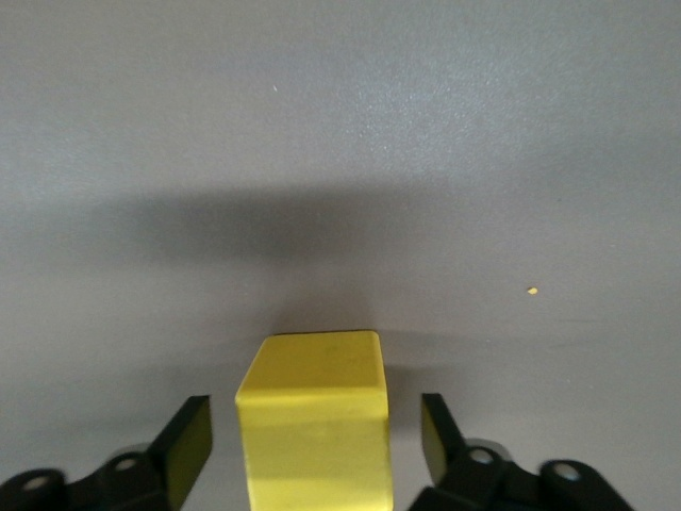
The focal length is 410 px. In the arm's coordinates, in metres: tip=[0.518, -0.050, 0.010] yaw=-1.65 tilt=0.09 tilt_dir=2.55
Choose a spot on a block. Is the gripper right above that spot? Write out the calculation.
Block: at (313, 422)
Going straight down, the gripper lands at: (315, 407)
Gap right in the picture ≈ 0.002 m
Gap up in the picture ≈ 0.011 m (measured parallel to the ground, though from here the point appears below the landing spot)
Picture right, in the arm's axes = (cos(yaw), sin(yaw)) = (cos(-1.65), sin(-1.65)) = (-0.079, -0.997)
Picture up, in the arm's axes = (-sin(yaw), cos(yaw)) = (0.997, -0.079)
Move = gap right · picture right + gap up · picture up = 0.002 · (-0.079, -0.997) + 0.011 · (0.997, -0.079) = (0.011, -0.003) m
Goal = tip + move = (0.518, -0.050) + (0.011, -0.003) = (0.529, -0.053) m
Distance to move = √(0.011² + (-0.003)²) = 0.011 m
Lined up (within 0.02 m)? 0.011 < 0.02, so yes
